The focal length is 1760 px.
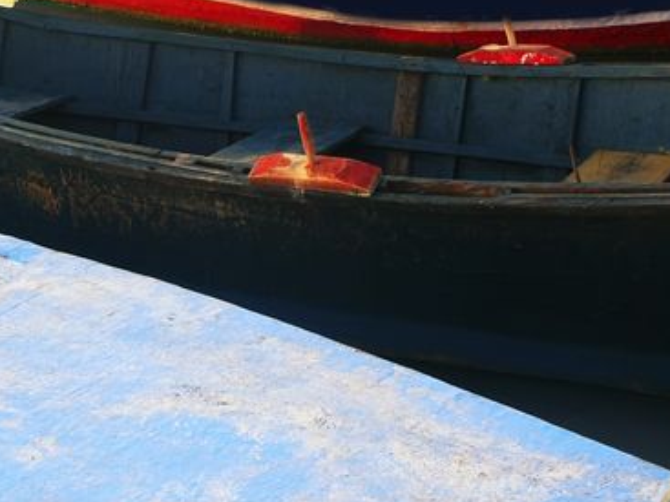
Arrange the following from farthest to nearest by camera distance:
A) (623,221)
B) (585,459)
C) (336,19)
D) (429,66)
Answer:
(336,19), (429,66), (623,221), (585,459)

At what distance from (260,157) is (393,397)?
110 inches

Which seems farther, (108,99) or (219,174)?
(108,99)

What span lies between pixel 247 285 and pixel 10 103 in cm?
190

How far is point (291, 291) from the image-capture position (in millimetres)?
7653

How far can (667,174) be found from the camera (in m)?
7.80

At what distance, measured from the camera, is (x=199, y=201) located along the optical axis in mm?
7534

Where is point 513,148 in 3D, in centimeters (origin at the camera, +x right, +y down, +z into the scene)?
(83, -48, 831)

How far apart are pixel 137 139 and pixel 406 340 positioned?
2.14 metres

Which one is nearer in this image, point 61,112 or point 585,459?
point 585,459

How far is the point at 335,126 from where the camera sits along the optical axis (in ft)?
28.1

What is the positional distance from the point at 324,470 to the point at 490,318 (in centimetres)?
301

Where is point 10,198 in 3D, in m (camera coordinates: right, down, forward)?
(-1.49, -0.24, 7.96)

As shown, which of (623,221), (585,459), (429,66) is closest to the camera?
(585,459)

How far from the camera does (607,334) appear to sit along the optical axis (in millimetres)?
7339

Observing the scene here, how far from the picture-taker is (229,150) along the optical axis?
8.21 m

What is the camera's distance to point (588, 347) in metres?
7.39

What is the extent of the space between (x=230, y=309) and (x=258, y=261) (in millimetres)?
2215

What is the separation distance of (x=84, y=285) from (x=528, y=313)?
8.18 ft

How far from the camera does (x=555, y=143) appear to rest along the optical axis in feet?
27.1

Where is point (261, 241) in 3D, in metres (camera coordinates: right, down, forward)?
(-0.32, -0.04, 7.56)

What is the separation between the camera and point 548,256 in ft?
23.6

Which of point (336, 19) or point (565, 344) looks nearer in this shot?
point (565, 344)
